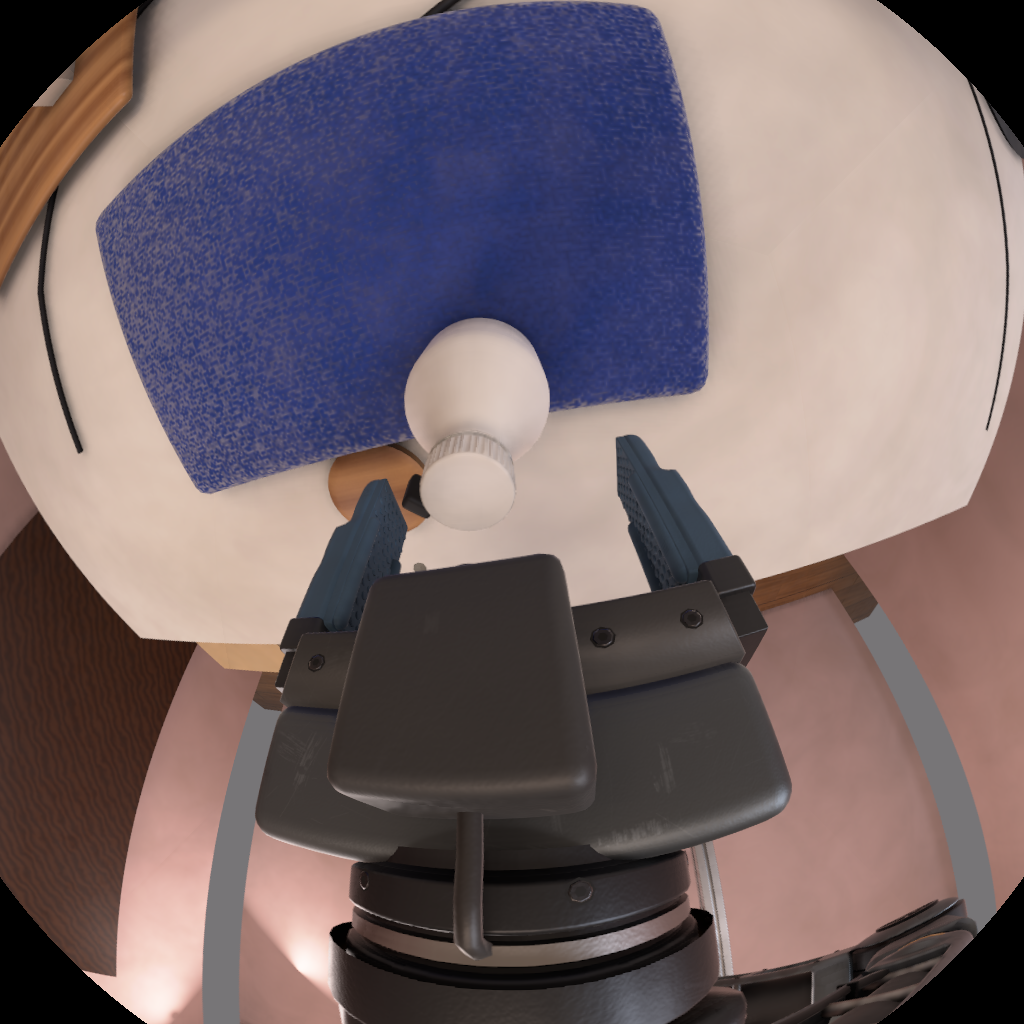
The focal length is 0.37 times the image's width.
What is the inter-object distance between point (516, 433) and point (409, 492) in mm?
73

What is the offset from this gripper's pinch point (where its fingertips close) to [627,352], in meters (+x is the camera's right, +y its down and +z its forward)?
(0.081, -0.096, 0.074)

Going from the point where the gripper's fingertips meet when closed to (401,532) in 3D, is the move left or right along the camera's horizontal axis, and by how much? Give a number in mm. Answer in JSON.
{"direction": "left", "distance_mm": 45}

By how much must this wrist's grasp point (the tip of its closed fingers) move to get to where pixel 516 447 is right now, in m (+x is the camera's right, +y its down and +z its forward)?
(0.005, -0.018, 0.012)

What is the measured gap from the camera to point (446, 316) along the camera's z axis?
0.215 metres

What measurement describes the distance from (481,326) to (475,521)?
0.375 ft

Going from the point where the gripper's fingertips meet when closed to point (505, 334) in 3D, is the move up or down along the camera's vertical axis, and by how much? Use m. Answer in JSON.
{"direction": "up", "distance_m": 0.081}

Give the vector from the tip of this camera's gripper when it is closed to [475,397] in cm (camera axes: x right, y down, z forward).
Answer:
(-1.2, -3.6, -0.4)

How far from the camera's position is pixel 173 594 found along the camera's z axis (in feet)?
1.430

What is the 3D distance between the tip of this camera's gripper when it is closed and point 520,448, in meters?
0.028

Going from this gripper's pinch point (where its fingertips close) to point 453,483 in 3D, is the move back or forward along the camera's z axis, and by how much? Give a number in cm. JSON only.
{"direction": "back", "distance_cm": 3.0}

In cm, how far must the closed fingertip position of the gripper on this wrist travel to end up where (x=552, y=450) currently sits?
16.9

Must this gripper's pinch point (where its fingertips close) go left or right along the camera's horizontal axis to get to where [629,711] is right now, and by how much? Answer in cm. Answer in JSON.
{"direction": "right", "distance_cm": 2.2}

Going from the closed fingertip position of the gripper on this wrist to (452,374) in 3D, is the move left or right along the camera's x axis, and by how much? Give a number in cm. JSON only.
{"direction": "left", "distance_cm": 2.3}

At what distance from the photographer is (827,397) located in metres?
0.280

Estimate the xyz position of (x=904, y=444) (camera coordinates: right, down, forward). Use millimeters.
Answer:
(532, -91, 309)

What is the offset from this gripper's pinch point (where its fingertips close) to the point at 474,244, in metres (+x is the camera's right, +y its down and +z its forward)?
(-0.019, -0.149, 0.029)

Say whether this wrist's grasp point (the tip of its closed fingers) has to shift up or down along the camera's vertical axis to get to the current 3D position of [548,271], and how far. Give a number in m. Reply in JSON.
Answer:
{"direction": "up", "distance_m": 0.136}

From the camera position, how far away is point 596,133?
0.141 metres

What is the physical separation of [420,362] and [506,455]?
3.21 inches
